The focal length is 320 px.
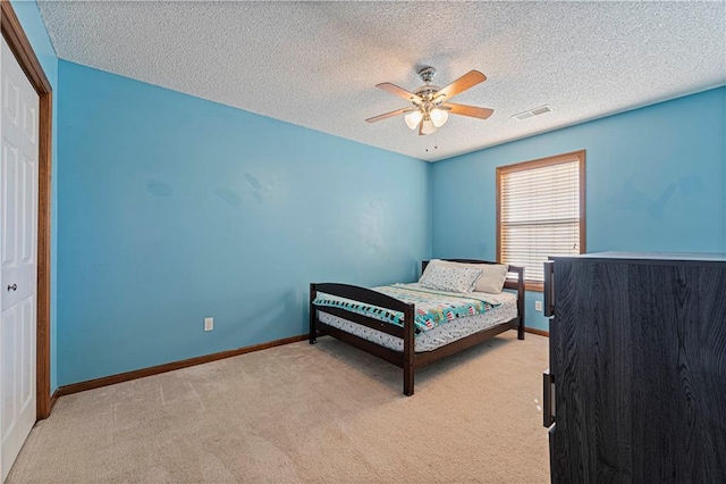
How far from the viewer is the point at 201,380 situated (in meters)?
2.62

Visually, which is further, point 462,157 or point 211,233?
point 462,157

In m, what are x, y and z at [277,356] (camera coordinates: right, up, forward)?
(-0.85, -1.13, 3.16)

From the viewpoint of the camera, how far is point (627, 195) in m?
3.23

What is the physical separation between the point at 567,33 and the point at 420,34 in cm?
94

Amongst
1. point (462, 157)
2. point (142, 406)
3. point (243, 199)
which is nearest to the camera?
point (142, 406)

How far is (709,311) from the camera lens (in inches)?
28.3

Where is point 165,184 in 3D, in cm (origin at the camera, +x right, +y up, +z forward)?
(-174, 50, 279)

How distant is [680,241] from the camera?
2916 millimetres

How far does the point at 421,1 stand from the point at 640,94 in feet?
8.02

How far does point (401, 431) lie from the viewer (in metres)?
1.94

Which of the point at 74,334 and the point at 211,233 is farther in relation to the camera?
the point at 211,233

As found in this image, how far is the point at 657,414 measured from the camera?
2.57 feet

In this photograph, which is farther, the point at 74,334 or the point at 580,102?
the point at 580,102

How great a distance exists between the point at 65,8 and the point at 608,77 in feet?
12.5

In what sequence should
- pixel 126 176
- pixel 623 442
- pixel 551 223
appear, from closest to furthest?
pixel 623 442 → pixel 126 176 → pixel 551 223

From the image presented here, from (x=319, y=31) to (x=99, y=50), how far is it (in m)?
1.61

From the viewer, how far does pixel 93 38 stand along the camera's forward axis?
7.00 ft

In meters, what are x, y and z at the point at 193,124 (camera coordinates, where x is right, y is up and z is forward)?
(-1.57, 1.09, 2.94)

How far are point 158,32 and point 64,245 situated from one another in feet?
5.49

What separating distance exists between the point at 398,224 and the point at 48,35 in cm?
388

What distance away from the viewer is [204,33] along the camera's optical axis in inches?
81.5

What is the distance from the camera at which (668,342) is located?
2.52ft
